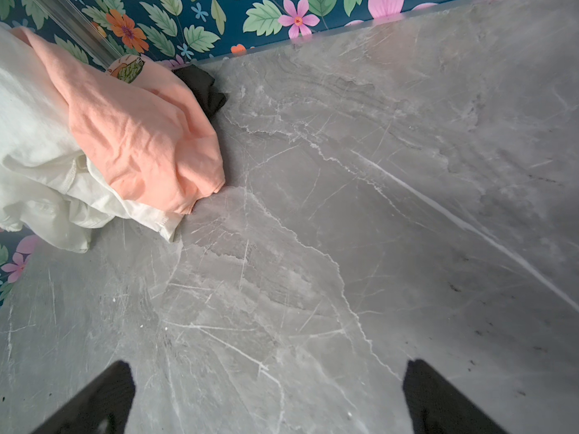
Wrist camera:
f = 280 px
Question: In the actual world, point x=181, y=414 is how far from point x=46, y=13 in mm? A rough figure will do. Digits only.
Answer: 709

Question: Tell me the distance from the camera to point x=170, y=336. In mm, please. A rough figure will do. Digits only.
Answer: 284

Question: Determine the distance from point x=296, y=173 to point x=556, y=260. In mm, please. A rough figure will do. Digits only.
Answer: 211

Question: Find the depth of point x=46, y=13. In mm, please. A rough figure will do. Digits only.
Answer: 497

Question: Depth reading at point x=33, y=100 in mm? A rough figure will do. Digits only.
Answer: 255

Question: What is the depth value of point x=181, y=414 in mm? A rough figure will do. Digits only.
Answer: 246

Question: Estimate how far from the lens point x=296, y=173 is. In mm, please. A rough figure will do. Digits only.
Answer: 306

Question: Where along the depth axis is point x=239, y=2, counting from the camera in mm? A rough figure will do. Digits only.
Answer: 396

